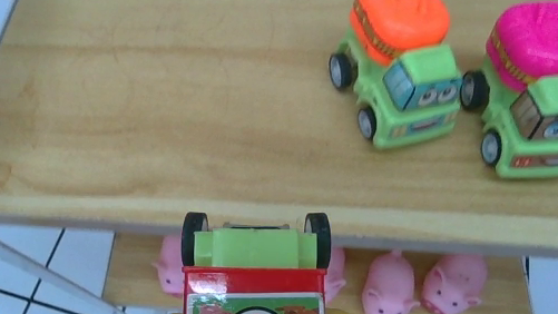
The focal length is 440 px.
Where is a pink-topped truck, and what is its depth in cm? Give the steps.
Pixel: (534, 88)
Edges: (529, 2), (529, 177)
Apparent size = 177 − 2 = 175 px
True size ≈ 5.5 cm
Distance from the camera = focal length × true size ÷ apparent size = 440 × 5.5 ÷ 175 = 13.8 cm
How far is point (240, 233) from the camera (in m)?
0.083
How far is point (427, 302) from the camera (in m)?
0.284
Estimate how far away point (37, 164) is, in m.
0.154
